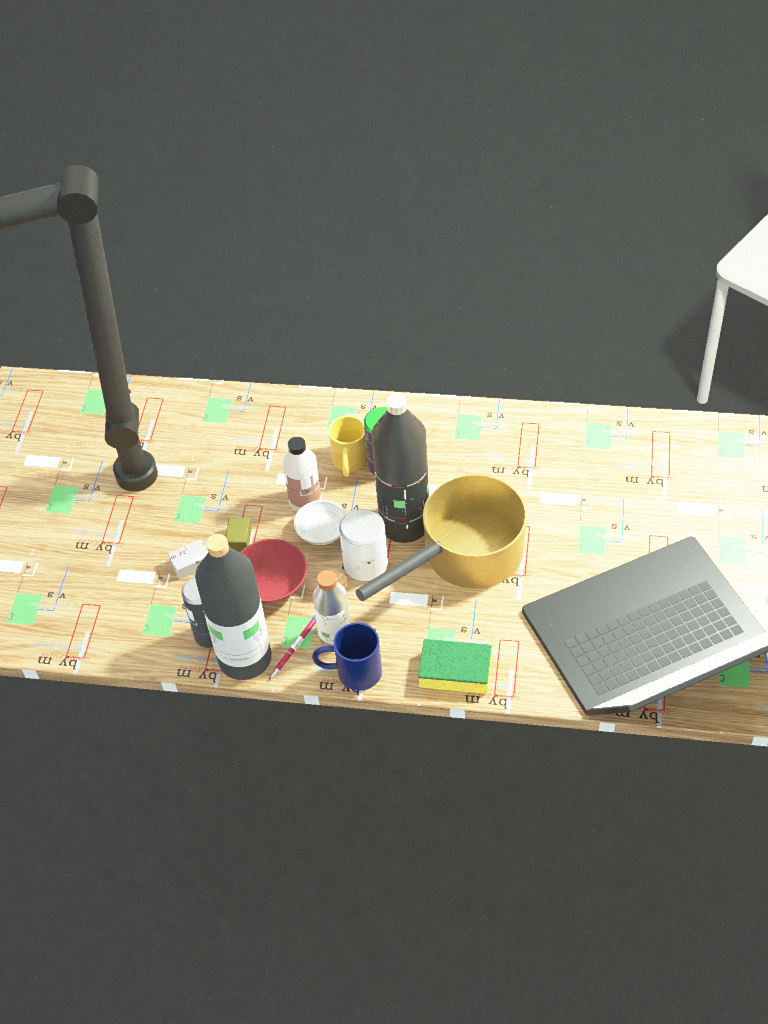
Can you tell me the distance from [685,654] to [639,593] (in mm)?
133

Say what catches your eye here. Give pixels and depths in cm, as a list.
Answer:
- bottle (330, 607): 224.2 cm
- bowl (276, 568): 243.1 cm

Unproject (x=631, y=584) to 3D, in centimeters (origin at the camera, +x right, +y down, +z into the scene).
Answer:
(40.5, 11.9, 236.4)

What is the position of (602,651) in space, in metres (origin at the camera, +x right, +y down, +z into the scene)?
(0.346, 0.221, 2.288)

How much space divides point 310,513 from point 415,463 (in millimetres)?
270

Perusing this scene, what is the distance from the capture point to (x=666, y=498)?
2483 millimetres

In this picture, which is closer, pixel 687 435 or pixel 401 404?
pixel 401 404

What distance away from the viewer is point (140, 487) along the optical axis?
2544mm

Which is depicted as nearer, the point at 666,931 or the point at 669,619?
the point at 669,619

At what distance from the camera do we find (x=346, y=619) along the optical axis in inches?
90.13

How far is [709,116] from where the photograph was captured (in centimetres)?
451.1

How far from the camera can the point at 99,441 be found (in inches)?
103.63

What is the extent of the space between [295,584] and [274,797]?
36.06 inches

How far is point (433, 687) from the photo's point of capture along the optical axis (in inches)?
89.45

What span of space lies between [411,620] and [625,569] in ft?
1.194

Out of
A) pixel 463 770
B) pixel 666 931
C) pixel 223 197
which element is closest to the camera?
pixel 666 931

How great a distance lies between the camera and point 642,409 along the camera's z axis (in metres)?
2.610

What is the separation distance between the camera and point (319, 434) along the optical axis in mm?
2614
